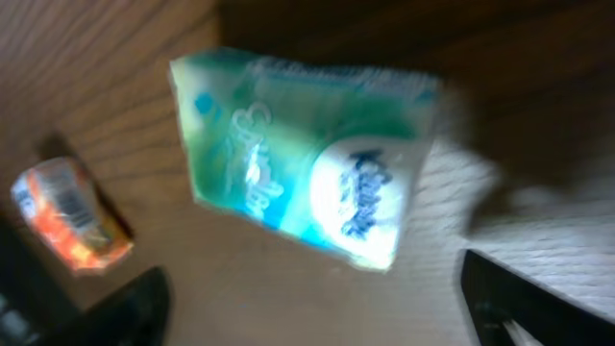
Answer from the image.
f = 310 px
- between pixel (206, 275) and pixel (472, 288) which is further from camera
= pixel (206, 275)
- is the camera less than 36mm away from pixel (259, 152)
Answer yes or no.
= No.
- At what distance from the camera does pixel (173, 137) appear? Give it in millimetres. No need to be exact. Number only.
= 149
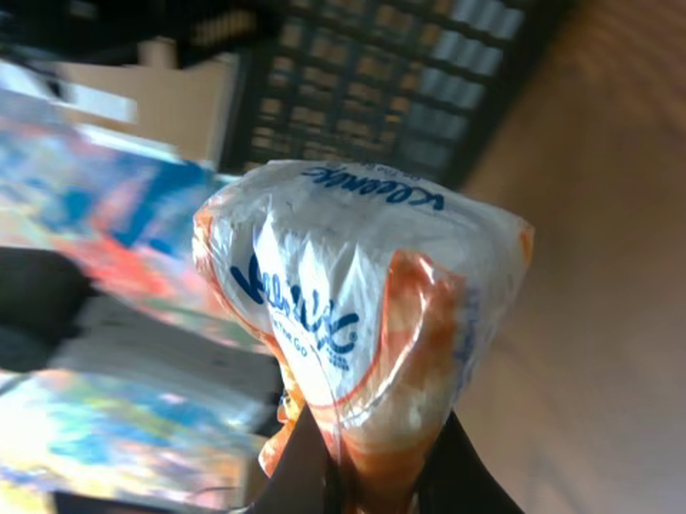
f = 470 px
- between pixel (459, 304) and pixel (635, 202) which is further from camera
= pixel (635, 202)
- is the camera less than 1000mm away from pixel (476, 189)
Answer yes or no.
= Yes.
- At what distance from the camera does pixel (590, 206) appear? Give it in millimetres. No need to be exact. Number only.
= 333
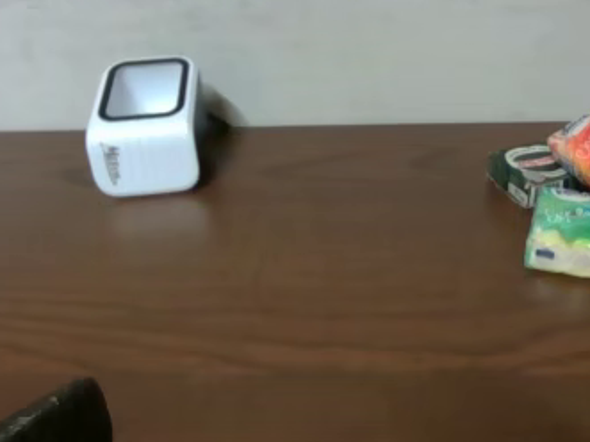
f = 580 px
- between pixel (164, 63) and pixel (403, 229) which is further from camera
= pixel (164, 63)
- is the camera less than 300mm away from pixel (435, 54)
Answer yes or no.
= No.
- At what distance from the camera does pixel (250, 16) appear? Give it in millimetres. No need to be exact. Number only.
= 574
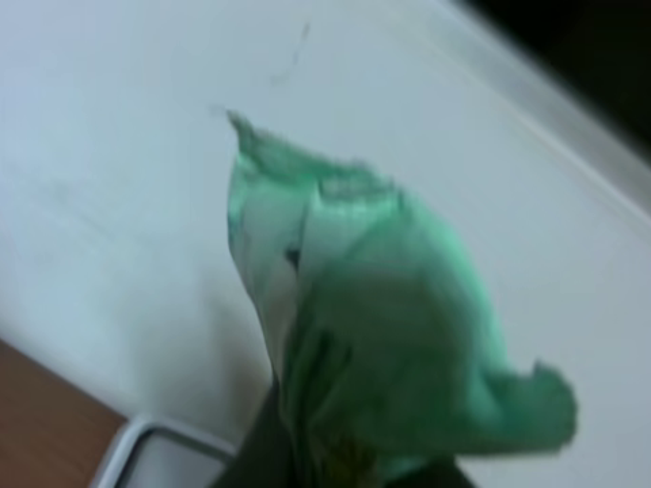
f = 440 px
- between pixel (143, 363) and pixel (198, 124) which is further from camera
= pixel (143, 363)
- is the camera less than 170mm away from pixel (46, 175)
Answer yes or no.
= No.
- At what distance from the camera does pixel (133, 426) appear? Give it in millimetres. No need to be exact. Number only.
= 272
